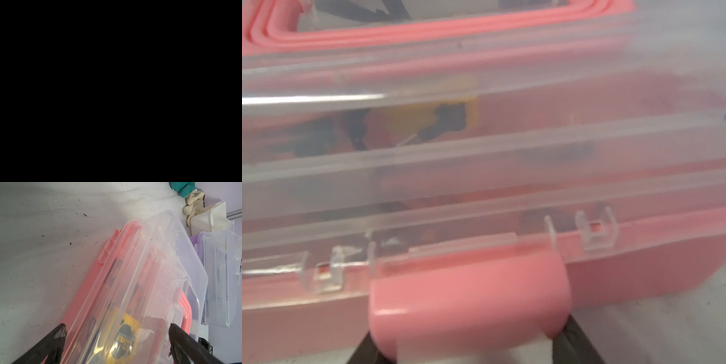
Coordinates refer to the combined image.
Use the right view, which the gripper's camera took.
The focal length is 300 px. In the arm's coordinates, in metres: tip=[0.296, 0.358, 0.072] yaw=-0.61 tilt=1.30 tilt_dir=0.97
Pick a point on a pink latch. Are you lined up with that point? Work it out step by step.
Pink latch: at (469, 305)
Spot straight below the gripper: (472, 332)
Gap right in the picture ≈ 0.000 m
Gap up in the picture ≈ -0.005 m (measured parallel to the ground, though from here the point appears above the landing spot)
Picture right, in the arm's axes = (cos(yaw), sin(yaw)) = (cos(-0.61), sin(-0.61)) = (0.820, -0.573)
Picture up, in the arm's axes = (-sin(yaw), cos(yaw)) = (0.573, 0.820)
Move = gap right × picture right + gap up × picture up = 0.000 × (0.820, -0.573) + (-0.005) × (0.573, 0.820) = (-0.003, -0.004) m
Target = tip + move = (0.296, 0.358) + (-0.003, -0.004) = (0.293, 0.354) m
Length of the move = √((-0.003)² + (-0.004)²) = 0.005 m
Lined up (within 0.02 m)? 0.005 < 0.02, so yes
